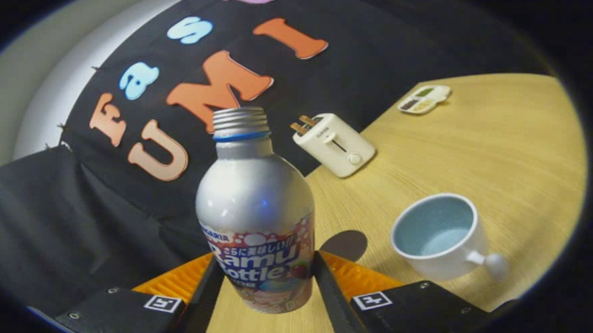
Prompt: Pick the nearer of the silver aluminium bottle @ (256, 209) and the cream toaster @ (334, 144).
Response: The silver aluminium bottle

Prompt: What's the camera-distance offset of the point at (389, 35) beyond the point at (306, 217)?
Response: Approx. 63.1 cm

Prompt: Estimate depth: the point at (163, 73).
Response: Approx. 80.2 cm

